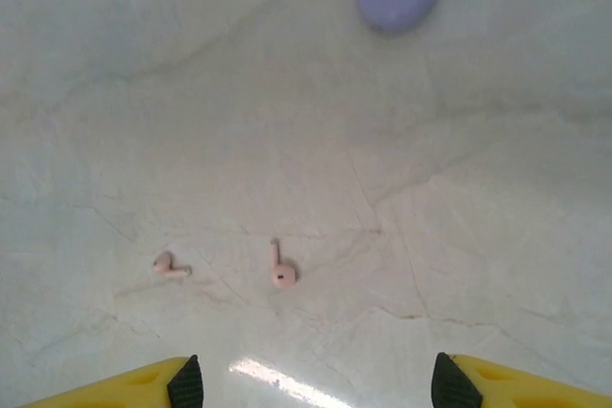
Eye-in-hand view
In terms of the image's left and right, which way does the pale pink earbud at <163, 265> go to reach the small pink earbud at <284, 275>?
right
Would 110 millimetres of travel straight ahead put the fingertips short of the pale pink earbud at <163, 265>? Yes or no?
yes
